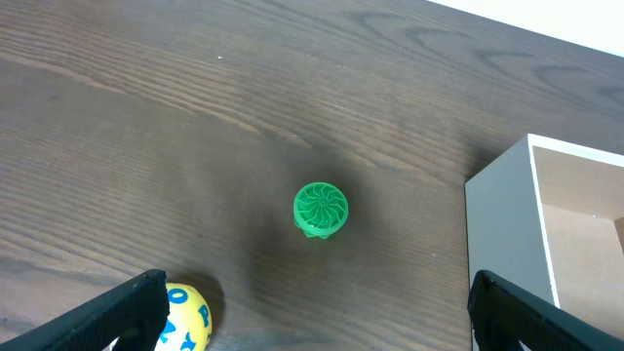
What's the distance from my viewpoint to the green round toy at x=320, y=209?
29 centimetres from the camera.
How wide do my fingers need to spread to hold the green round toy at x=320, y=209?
5 centimetres wide.
